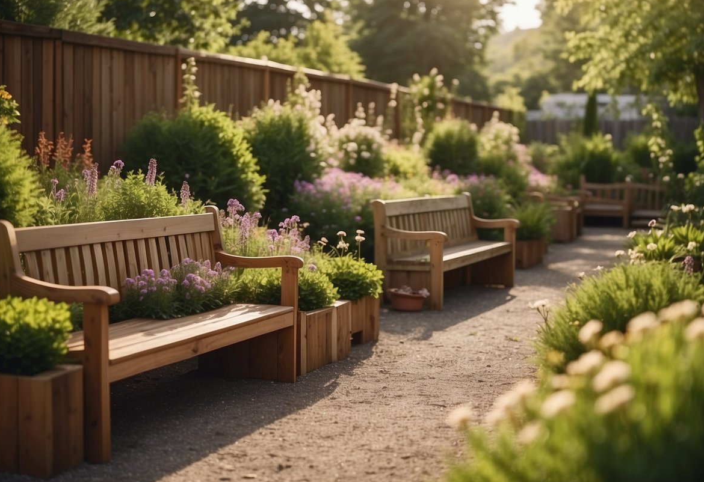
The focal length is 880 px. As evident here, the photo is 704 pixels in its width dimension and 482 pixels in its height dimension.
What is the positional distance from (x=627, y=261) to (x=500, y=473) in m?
7.08

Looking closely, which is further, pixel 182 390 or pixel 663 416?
pixel 182 390

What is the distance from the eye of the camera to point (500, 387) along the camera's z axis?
5705 millimetres

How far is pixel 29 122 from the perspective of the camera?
8.15 meters

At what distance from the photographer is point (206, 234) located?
20.5 feet

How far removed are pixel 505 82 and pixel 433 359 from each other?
65680 mm

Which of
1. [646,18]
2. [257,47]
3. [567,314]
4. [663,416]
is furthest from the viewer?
[257,47]

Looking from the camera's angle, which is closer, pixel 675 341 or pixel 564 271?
pixel 675 341

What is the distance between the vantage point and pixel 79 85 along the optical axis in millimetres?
8698

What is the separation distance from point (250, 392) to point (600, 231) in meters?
13.9

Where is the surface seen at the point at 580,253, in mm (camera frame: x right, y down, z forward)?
(3601, 195, 13925)

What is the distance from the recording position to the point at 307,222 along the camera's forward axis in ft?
33.0

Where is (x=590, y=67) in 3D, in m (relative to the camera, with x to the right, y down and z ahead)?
(5.11, -3.73, 18.88)

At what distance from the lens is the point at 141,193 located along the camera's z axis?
6.18 metres

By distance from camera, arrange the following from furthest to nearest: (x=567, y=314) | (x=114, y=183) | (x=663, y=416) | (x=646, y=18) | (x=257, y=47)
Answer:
(x=257, y=47), (x=646, y=18), (x=114, y=183), (x=567, y=314), (x=663, y=416)

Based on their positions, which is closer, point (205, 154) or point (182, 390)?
point (182, 390)

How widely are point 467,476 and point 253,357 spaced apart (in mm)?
3144

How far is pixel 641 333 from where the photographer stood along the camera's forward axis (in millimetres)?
2777

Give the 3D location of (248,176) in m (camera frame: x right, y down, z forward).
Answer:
(-1.06, -0.66, 9.04)

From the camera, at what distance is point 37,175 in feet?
21.7

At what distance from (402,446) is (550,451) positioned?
1.92 meters

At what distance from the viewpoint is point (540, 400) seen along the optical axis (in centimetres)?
294

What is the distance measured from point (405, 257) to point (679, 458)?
700 cm
